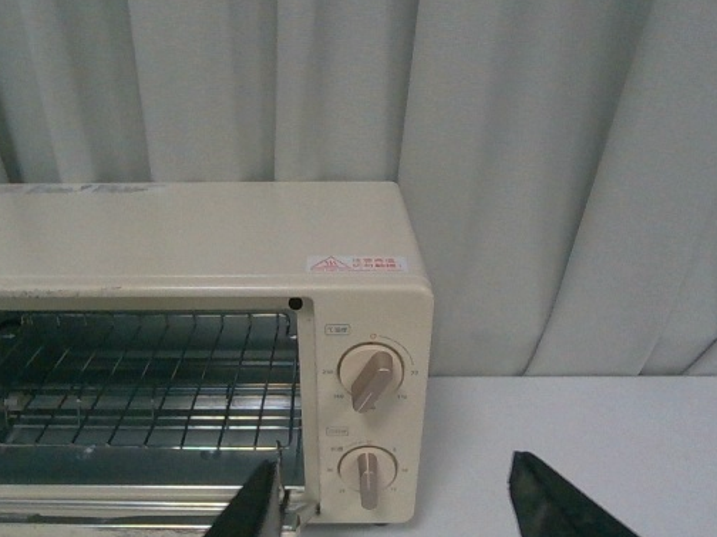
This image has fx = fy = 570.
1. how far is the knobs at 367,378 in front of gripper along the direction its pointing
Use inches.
7.1 in.
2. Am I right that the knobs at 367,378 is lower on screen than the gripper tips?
No.
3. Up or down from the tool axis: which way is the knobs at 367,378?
Down.
